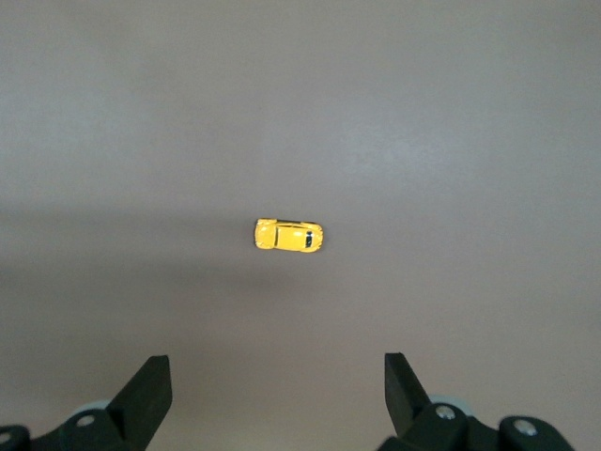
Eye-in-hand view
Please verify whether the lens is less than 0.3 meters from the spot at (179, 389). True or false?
false
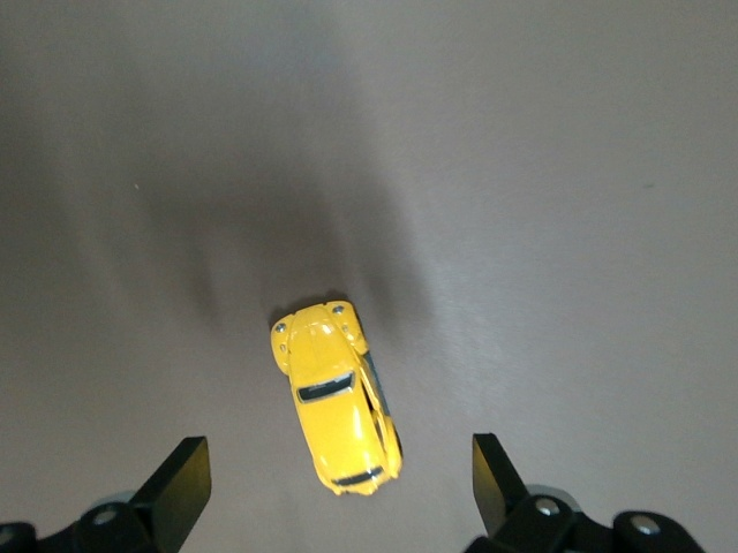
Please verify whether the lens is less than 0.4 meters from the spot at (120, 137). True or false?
true
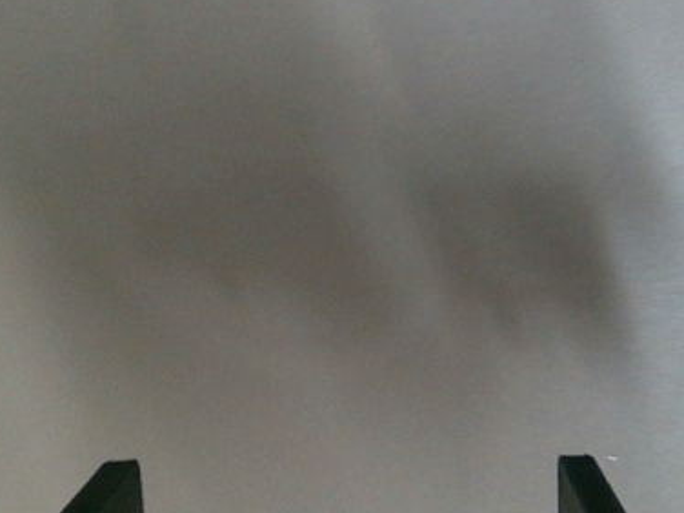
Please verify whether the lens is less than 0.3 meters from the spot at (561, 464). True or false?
true
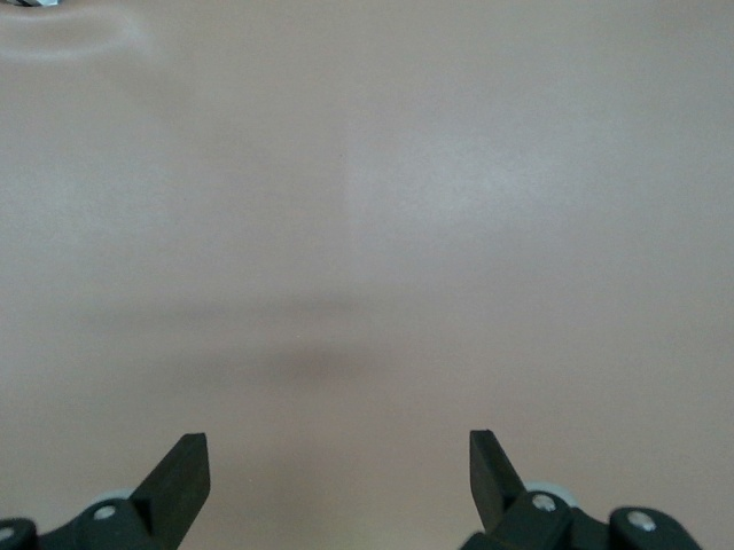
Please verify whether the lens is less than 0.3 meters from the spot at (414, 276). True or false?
false
